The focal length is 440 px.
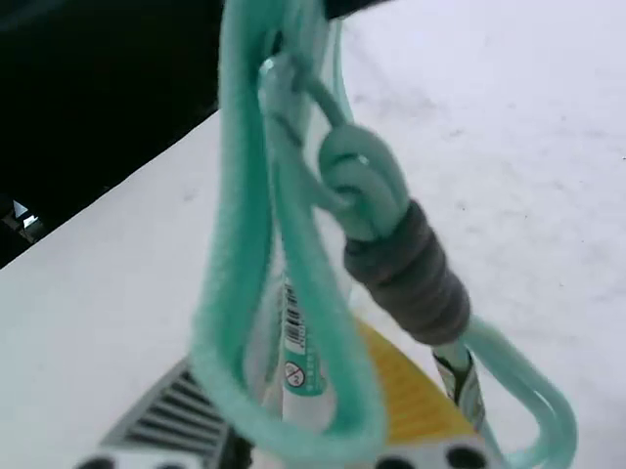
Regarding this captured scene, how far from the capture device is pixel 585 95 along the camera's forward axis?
339mm

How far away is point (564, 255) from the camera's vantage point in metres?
0.261

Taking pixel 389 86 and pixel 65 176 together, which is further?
pixel 65 176

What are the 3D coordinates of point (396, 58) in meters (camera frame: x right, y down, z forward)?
(0.087, -0.184, 0.462)

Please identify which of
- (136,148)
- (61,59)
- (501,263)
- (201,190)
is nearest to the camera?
(501,263)

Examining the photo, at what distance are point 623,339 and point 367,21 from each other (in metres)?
0.449

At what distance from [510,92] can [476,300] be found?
20.3 cm

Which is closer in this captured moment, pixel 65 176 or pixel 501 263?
pixel 501 263

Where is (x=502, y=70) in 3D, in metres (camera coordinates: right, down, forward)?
(0.167, -0.144, 0.391)

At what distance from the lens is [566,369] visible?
222mm

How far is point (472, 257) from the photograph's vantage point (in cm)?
28.0

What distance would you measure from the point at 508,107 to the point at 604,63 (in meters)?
0.085

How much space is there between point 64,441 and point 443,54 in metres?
0.455

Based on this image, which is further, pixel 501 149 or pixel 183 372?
pixel 501 149

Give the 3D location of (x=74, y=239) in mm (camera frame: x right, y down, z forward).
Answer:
(-238, 6, 443)

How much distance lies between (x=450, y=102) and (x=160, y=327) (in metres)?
0.304

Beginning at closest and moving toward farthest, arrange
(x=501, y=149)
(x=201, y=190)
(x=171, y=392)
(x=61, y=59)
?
(x=171, y=392)
(x=501, y=149)
(x=201, y=190)
(x=61, y=59)

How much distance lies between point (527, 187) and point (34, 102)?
1.940 feet

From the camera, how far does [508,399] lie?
21.8 centimetres

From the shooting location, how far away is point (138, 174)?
0.483 meters

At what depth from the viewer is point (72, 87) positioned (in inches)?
23.10

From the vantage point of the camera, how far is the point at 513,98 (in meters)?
0.363

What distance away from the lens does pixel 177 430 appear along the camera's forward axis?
0.083 metres
